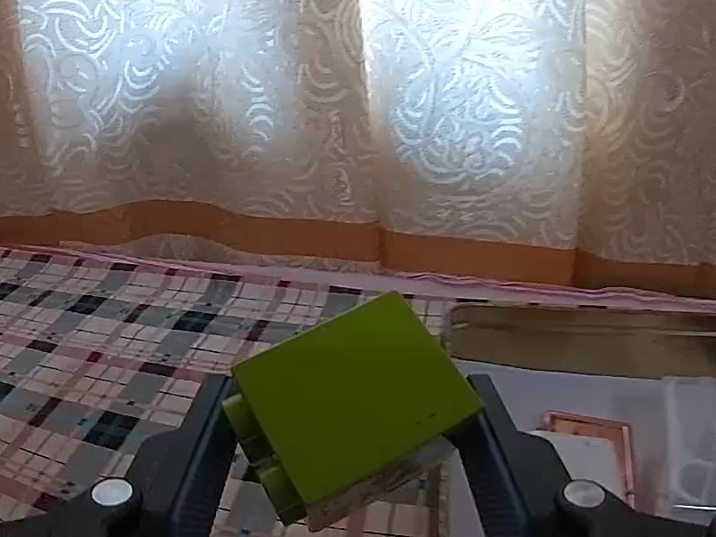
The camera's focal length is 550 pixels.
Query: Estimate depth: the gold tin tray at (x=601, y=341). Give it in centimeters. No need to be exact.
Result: The camera is 26 centimeters from the gold tin tray at (x=601, y=341).
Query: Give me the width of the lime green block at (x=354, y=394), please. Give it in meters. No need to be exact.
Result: roughly 0.04 meters
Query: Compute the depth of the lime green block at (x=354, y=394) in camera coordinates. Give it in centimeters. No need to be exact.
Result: Maybe 10 centimeters.
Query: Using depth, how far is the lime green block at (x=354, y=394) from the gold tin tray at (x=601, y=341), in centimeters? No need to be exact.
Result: Approximately 21 centimeters.
